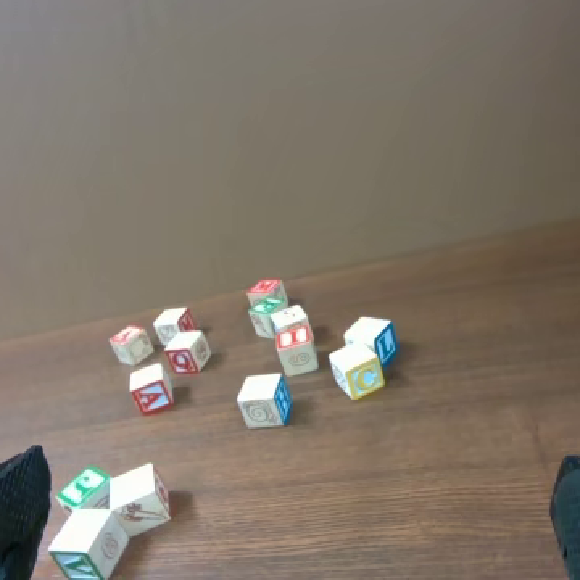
Which way and how far, horizontally and vertically, to line the fingers up with the green-faced cube near x=86, y=492?
=> 5.7 inches to the left, 7.8 inches down
Is the pale red-edged cube near x=186, y=352 sitting left or right of the fingertips?
=> left
In the approach direction, what's the distance between the fingertips and the green-faced cube near x=86, y=492?
=> ~7.4 inches
How far must the end effector move forward until its tips are level with the pale red-edged cube near x=186, y=352?
=> ~14.1 inches
